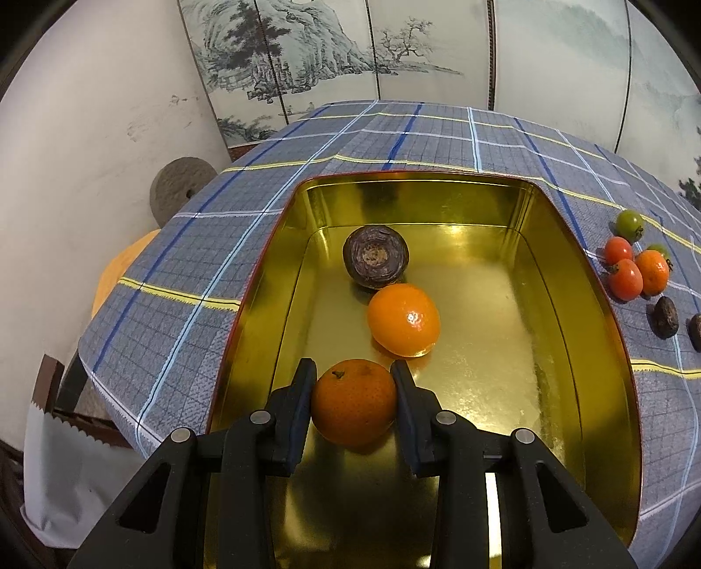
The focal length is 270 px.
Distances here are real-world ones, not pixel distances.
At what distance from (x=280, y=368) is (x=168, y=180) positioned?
4.743ft

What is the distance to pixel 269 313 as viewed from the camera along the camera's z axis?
13.9cm

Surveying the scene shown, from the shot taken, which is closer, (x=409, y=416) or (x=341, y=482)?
(x=409, y=416)

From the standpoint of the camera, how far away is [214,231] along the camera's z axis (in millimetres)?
242

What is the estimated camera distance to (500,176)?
0.505ft

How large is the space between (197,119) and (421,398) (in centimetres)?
176.5

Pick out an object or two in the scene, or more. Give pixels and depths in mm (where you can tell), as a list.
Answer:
- white bag [66,477]
- gold tin tray [583,315]: 107 mm
- dull orange tangerine [354,401]: 93 mm
- brighter tangerine [404,320]: 122 mm
- dark purple round fruit [376,256]: 156 mm

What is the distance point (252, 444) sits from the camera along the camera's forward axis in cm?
6.3

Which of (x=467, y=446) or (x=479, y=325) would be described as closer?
(x=467, y=446)

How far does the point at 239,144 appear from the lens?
132.7 cm

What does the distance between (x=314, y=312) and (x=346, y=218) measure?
0.080m

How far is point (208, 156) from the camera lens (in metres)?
1.303

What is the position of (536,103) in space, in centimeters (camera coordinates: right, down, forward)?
(58.0, -60.4, 52.4)

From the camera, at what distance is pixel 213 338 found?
0.163 m

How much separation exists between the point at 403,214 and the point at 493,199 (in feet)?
0.231

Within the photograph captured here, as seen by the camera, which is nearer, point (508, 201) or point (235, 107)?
point (508, 201)

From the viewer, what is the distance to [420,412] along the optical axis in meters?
0.080

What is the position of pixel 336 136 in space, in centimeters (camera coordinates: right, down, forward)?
(-2.3, -24.2, 35.5)
